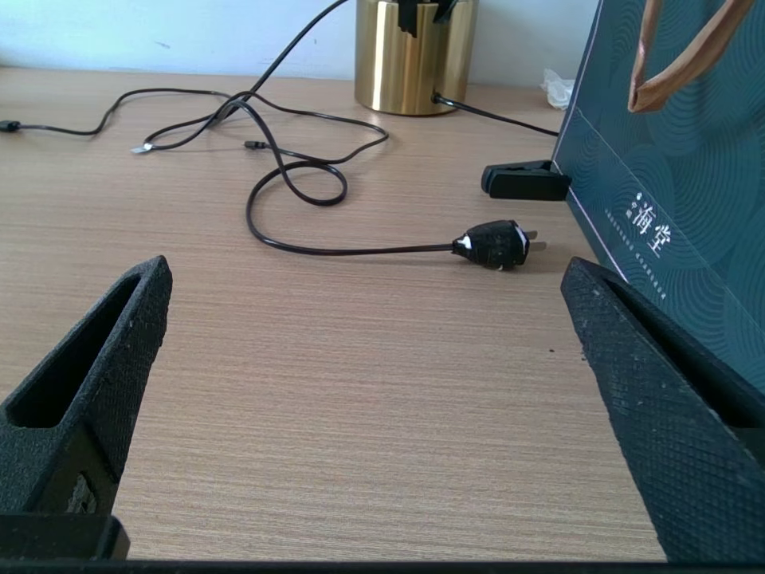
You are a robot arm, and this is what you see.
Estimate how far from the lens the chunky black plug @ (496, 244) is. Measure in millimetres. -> Looks like 297 millimetres.
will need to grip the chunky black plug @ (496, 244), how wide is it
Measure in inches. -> About 1.1 inches, judging by the image.
